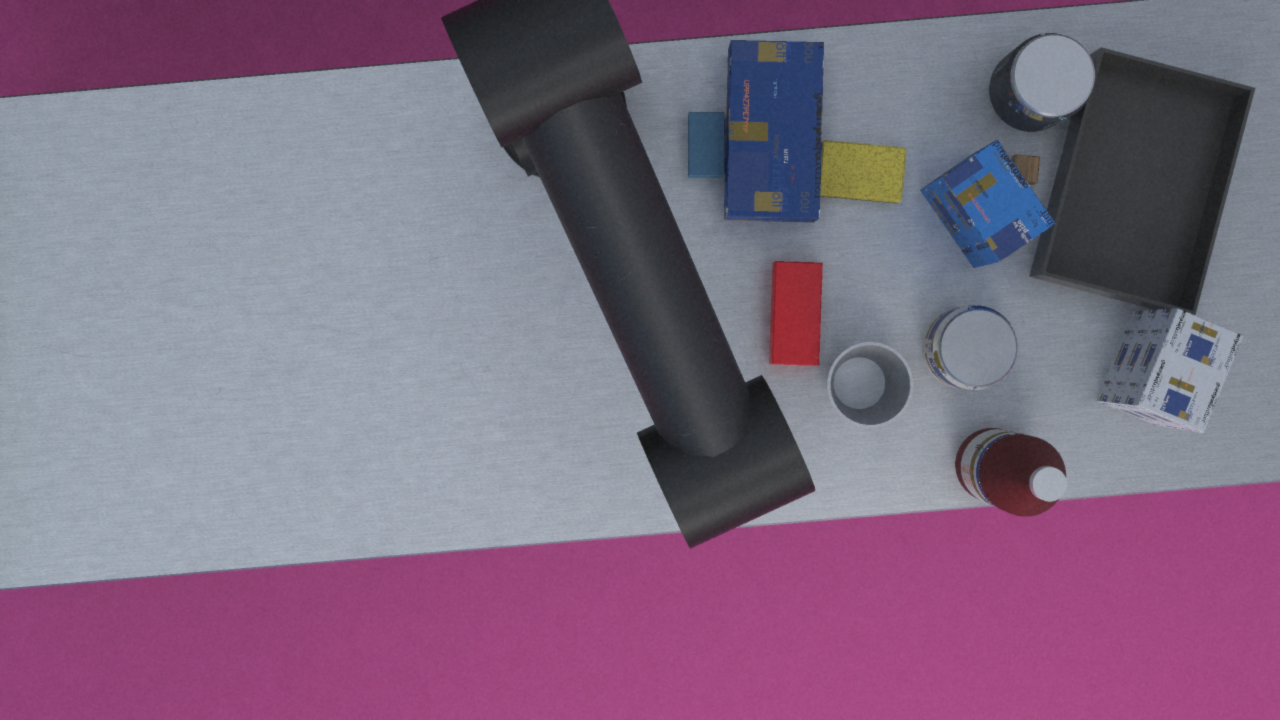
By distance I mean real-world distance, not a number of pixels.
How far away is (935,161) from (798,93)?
17.3cm

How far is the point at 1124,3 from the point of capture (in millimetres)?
2117

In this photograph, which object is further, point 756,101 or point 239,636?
point 239,636

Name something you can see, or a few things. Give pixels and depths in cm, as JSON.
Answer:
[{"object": "cup", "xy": [870, 385], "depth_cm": 211.6}, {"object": "box", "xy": [773, 131], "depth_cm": 204.9}]

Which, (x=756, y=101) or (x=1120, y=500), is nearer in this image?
(x=756, y=101)

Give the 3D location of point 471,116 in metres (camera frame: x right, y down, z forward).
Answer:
(-0.173, -0.249, 2.119)

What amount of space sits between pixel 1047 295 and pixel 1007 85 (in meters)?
0.23

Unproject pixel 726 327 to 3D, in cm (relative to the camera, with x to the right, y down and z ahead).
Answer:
(8.9, -3.3, 212.0)

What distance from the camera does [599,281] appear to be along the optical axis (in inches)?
61.09

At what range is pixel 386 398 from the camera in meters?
2.12

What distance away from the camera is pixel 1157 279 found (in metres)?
2.12

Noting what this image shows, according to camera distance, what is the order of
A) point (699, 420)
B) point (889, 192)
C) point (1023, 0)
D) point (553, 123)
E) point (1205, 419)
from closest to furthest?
1. point (553, 123)
2. point (699, 420)
3. point (1205, 419)
4. point (889, 192)
5. point (1023, 0)

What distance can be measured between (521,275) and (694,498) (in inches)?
22.03

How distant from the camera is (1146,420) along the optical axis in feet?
6.91

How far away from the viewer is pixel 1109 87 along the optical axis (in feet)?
6.94

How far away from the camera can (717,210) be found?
211.9 cm

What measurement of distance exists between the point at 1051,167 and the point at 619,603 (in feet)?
3.02

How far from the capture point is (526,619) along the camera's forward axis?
2.73 metres
